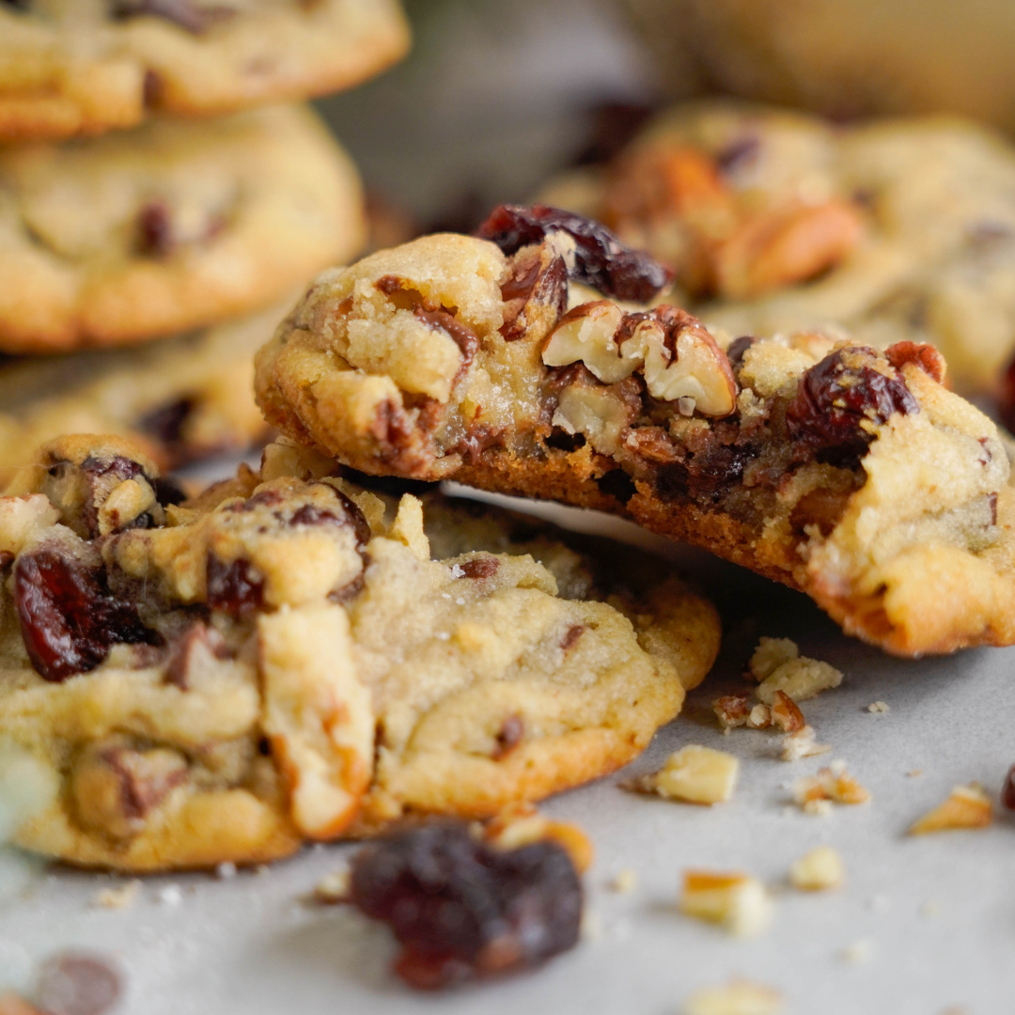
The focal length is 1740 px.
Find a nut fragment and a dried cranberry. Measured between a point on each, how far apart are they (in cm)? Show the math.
Nut fragment: pixel (538, 830), depth: about 13.2 cm
Dried cranberry: pixel (467, 902), depth: about 12.3 cm
Gap in the image plane: about 0.6 cm
Depth gap = 13.2 - 12.3 = 0.9 cm
Distance = sqrt(gap in the image plane^2 + depth gap^2) = sqrt(0.6^2 + 0.9^2) = 1.1 cm
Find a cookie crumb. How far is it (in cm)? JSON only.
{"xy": [694, 776], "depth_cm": 14.2}
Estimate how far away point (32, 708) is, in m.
0.142
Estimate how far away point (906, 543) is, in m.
0.146
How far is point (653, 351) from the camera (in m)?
0.152
